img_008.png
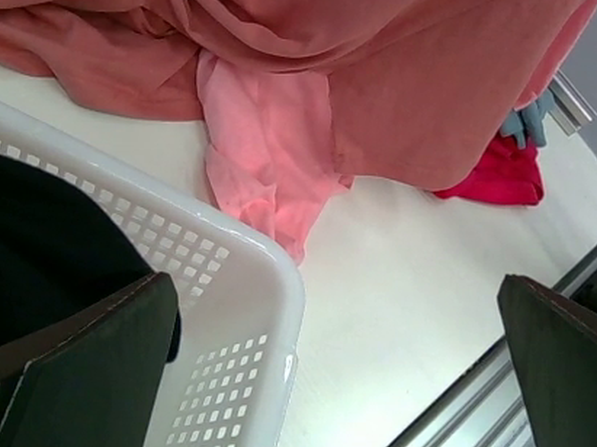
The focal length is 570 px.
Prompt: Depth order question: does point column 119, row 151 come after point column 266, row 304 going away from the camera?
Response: yep

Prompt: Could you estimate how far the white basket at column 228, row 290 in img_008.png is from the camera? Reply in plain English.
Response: In camera coordinates, the white basket at column 228, row 290 in img_008.png has a depth of 35.3 cm.

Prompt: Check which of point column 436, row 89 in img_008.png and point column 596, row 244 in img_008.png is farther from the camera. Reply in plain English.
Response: Of point column 436, row 89 in img_008.png and point column 596, row 244 in img_008.png, the more distant from the viewpoint is point column 596, row 244 in img_008.png.

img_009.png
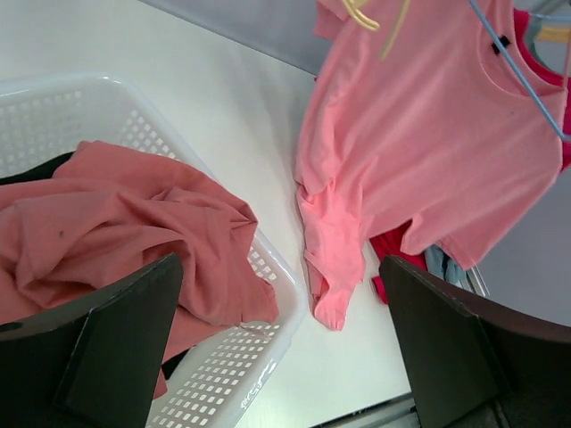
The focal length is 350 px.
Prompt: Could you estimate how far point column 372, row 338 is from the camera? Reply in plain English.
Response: In camera coordinates, point column 372, row 338 has a depth of 56.5 cm.

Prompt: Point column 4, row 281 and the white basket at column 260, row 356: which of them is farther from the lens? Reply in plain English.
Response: Of point column 4, row 281 and the white basket at column 260, row 356, the more remote from the camera is the white basket at column 260, row 356.

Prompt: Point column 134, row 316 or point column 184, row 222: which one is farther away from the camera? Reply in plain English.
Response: In this photo, of point column 134, row 316 and point column 184, row 222, the more distant one is point column 184, row 222.

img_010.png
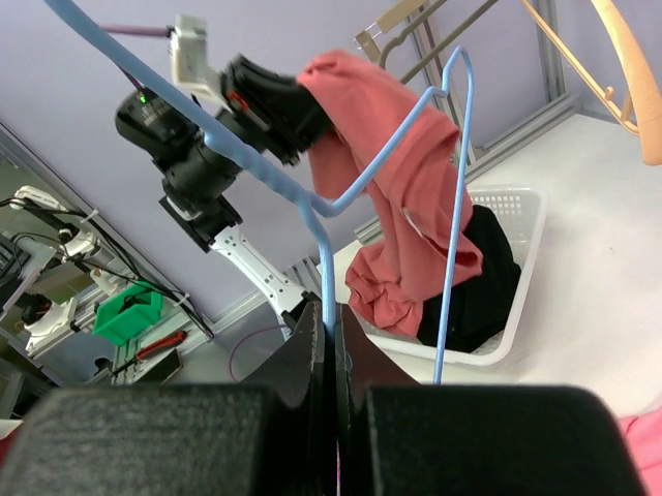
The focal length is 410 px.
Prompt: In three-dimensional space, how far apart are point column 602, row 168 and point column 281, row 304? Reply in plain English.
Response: Going straight from point column 602, row 168 to point column 281, row 304 covers 66.0 cm.

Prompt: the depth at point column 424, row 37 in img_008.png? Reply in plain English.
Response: In camera coordinates, point column 424, row 37 in img_008.png has a depth of 39.5 cm.

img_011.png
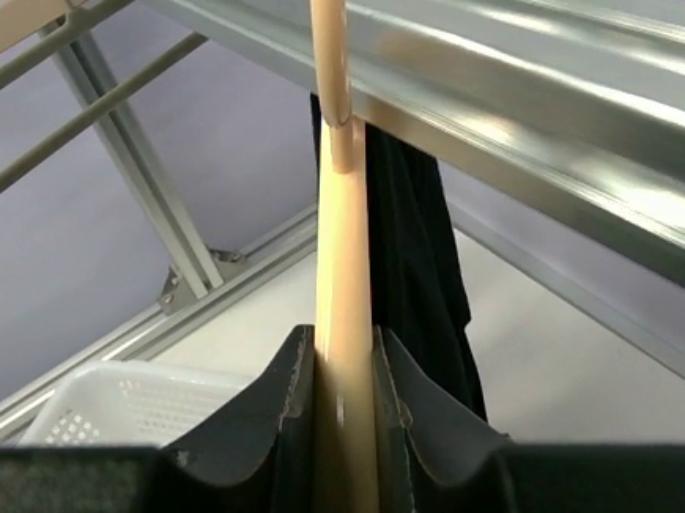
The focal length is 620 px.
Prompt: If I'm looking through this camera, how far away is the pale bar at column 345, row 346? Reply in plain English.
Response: Along the camera's viewing axis, the pale bar at column 345, row 346 is 11.9 cm out.

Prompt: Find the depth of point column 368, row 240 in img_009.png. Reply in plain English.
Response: The picture puts point column 368, row 240 in img_009.png at a depth of 67.0 cm.

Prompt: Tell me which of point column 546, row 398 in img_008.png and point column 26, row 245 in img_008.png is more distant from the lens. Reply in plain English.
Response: Depth comparison of point column 546, row 398 in img_008.png and point column 26, row 245 in img_008.png: the farther is point column 26, row 245 in img_008.png.

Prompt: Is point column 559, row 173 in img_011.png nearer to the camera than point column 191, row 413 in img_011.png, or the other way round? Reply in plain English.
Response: Of the two, point column 191, row 413 in img_011.png and point column 559, row 173 in img_011.png, the one nearest the camera is point column 559, row 173 in img_011.png.

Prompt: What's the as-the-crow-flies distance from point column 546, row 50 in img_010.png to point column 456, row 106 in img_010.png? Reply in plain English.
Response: Measured in 3D, the distance from point column 546, row 50 in img_010.png to point column 456, row 106 in img_010.png is 27.9 cm.

